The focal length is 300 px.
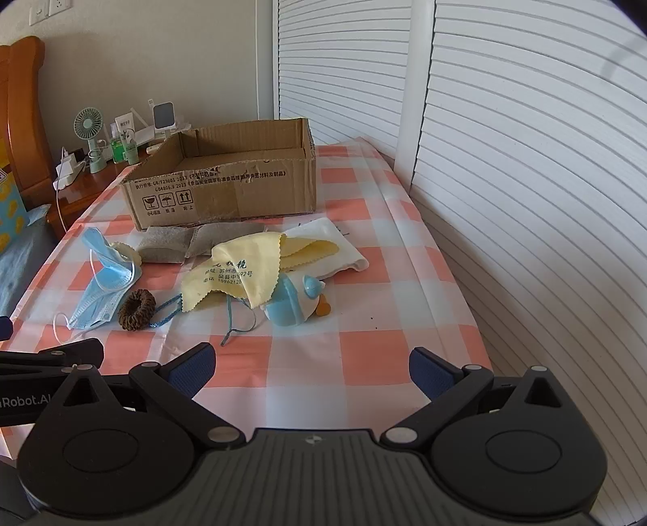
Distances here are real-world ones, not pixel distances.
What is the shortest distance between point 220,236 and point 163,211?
100mm

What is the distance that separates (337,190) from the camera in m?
0.43

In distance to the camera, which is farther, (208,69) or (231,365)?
(208,69)

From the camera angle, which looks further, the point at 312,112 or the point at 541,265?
the point at 312,112

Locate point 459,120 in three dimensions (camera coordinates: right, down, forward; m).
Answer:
(0.206, -0.226, 0.352)

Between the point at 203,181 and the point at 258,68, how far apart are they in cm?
88.7

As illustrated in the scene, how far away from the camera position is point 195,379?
10.5cm

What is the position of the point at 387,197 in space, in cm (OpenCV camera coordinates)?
(10.6, -11.6, 41.6)

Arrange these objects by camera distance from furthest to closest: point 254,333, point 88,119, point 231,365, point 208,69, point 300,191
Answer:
1. point 208,69
2. point 88,119
3. point 300,191
4. point 254,333
5. point 231,365

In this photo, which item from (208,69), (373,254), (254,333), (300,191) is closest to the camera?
(254,333)

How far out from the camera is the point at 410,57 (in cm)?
36.9

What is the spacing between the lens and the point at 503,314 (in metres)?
0.39

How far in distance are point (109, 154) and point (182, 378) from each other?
1.00 m

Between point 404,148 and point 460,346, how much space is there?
0.37 meters

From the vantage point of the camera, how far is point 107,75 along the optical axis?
0.66 m

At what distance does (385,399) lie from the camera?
7.90 inches

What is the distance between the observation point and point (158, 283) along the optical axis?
0.29 m

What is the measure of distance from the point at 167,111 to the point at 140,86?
0.865 ft

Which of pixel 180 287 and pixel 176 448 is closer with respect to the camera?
pixel 176 448

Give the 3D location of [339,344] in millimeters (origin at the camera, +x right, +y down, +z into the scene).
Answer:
(19, 54, 239)

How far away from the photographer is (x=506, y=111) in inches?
10.87

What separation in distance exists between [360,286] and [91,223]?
42.9 centimetres

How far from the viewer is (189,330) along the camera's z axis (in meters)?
0.25
